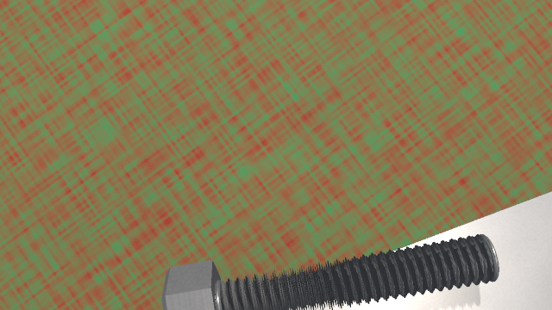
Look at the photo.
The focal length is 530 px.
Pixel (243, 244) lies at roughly nineteen centimetres from the camera.
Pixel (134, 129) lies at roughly nineteen centimetres from the camera.
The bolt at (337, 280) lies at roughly seventeen centimetres from the camera.
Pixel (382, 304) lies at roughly eighteen centimetres from the camera.
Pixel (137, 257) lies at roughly nineteen centimetres from the camera.
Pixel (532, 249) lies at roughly eighteen centimetres from the camera.
